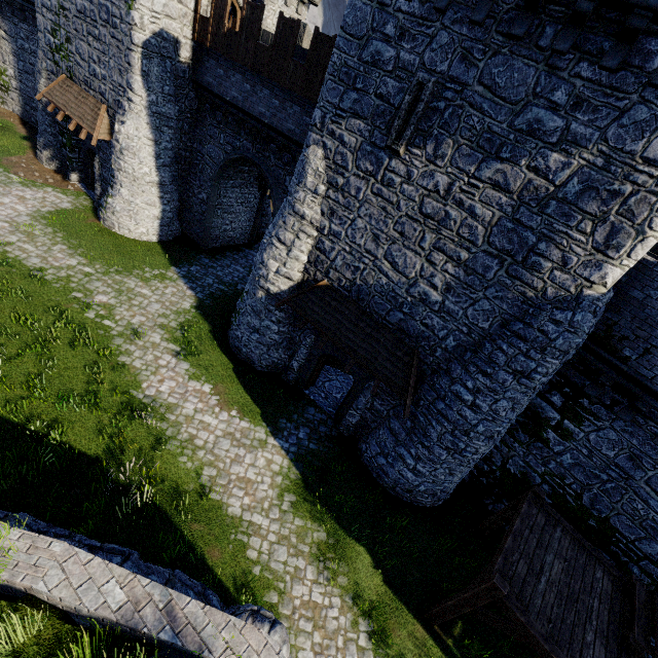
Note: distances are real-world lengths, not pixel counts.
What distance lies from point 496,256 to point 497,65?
442 cm

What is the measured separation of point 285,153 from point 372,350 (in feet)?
34.5

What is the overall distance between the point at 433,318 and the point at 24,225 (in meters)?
20.0

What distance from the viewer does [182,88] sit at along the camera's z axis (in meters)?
16.7

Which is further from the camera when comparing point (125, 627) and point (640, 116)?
point (640, 116)

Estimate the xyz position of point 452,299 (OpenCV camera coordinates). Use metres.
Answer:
(3.73, -0.88, 9.91)

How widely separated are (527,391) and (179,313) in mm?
14551

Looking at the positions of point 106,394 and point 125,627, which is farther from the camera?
point 106,394

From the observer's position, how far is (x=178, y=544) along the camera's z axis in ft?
27.9

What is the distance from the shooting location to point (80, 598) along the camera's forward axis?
13.5 feet

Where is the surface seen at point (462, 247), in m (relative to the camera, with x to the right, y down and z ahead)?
(3.77, -2.32, 9.32)

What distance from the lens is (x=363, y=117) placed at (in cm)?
977

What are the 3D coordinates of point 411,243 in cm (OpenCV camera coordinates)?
(254, -263, 1009)

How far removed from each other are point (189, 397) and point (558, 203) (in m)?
13.0

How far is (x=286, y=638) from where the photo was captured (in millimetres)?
5320

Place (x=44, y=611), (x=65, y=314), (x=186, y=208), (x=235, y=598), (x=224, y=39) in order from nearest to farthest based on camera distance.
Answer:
(x=44, y=611) → (x=235, y=598) → (x=65, y=314) → (x=224, y=39) → (x=186, y=208)

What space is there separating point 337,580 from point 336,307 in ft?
27.6

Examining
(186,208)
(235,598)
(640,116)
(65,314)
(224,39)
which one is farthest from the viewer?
(186,208)

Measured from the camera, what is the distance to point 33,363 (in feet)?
36.9

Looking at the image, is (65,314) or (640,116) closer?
(640,116)

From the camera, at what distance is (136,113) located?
15.9 metres

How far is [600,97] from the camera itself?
6.91 meters

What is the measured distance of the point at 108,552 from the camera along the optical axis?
553cm
